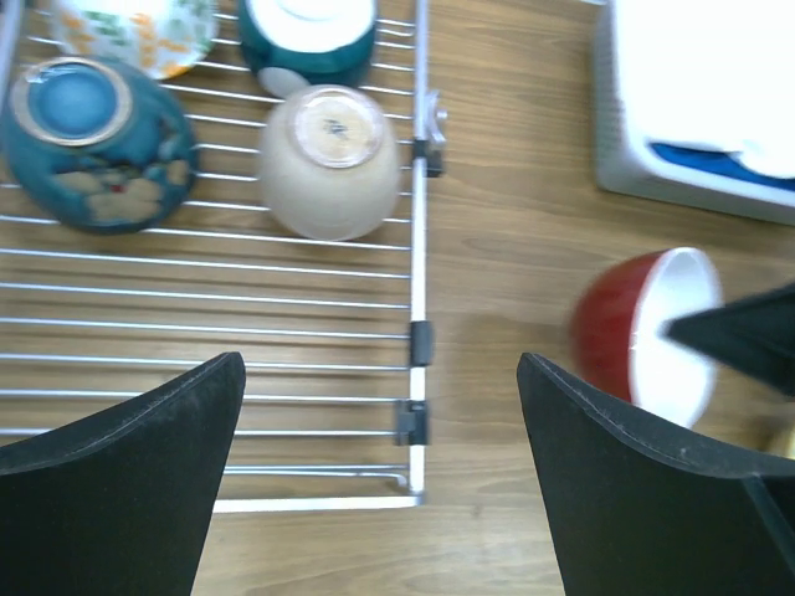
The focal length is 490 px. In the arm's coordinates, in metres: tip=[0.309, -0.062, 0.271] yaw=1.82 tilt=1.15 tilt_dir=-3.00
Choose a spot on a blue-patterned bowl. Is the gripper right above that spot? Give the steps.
Blue-patterned bowl: pixel (97, 139)
Spot straight below the gripper: (317, 408)
Offset right in the picture ≈ -0.146 m
Offset up in the picture ≈ 0.150 m
Picture right, in the arm's axes = (cos(yaw), sin(yaw)) = (cos(1.82), sin(1.82)) = (-0.247, 0.969)
Picture up, in the arm's axes = (-sin(yaw), cos(yaw)) = (-0.969, -0.247)
Move = offset right × picture right + offset up × picture up = -0.146 × (-0.247, 0.969) + 0.150 × (-0.969, -0.247) = (-0.109, -0.179) m
Target = tip + move = (0.309, -0.062) + (-0.109, -0.179) = (0.200, -0.241) m
Length of the move = √((-0.109)² + (-0.179)²) = 0.210 m
Lined up (within 0.02 m)? 0.210 ≥ 0.02, so no
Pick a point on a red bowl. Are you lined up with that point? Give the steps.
Red bowl: pixel (625, 354)
Spot straight below the gripper: (317, 408)
Offset right in the picture ≈ 0.151 m
Offset up in the picture ≈ 0.021 m
Picture right, in the arm's axes = (cos(yaw), sin(yaw)) = (cos(1.82), sin(1.82)) = (-0.247, 0.969)
Picture up, in the arm's axes = (-sin(yaw), cos(yaw)) = (-0.969, -0.247)
Move = offset right × picture right + offset up × picture up = 0.151 × (-0.247, 0.969) + 0.021 × (-0.969, -0.247) = (-0.058, 0.141) m
Target = tip + move = (0.309, -0.062) + (-0.058, 0.141) = (0.251, 0.079) m
Length of the move = √((-0.058)² + 0.141²) = 0.152 m
Lined up (within 0.02 m)? 0.152 ≥ 0.02, so no
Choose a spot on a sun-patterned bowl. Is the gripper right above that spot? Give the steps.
Sun-patterned bowl: pixel (158, 36)
Spot straight below the gripper: (317, 408)
Offset right in the picture ≈ -0.133 m
Offset up in the picture ≈ 0.260 m
Picture right, in the arm's axes = (cos(yaw), sin(yaw)) = (cos(1.82), sin(1.82)) = (-0.247, 0.969)
Picture up, in the arm's axes = (-sin(yaw), cos(yaw)) = (-0.969, -0.247)
Move = offset right × picture right + offset up × picture up = -0.133 × (-0.247, 0.969) + 0.260 × (-0.969, -0.247) = (-0.219, -0.193) m
Target = tip + move = (0.309, -0.062) + (-0.219, -0.193) = (0.090, -0.255) m
Length of the move = √((-0.219)² + (-0.193)²) = 0.292 m
Lined up (within 0.02 m)? 0.292 ≥ 0.02, so no
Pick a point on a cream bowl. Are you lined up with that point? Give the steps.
Cream bowl: pixel (329, 152)
Spot straight below the gripper: (317, 408)
Offset right in the picture ≈ -0.008 m (measured in the arm's xy plane; from this camera angle, the point appears right of the landing spot)
Offset up in the picture ≈ 0.161 m
Picture right, in the arm's axes = (cos(yaw), sin(yaw)) = (cos(1.82), sin(1.82)) = (-0.247, 0.969)
Picture up, in the arm's axes = (-sin(yaw), cos(yaw)) = (-0.969, -0.247)
Move = offset right × picture right + offset up × picture up = -0.008 × (-0.247, 0.969) + 0.161 × (-0.969, -0.247) = (-0.154, -0.048) m
Target = tip + move = (0.309, -0.062) + (-0.154, -0.048) = (0.155, -0.110) m
Length of the move = √((-0.154)² + (-0.048)²) = 0.161 m
Lined up (within 0.02 m)? 0.161 ≥ 0.02, so no
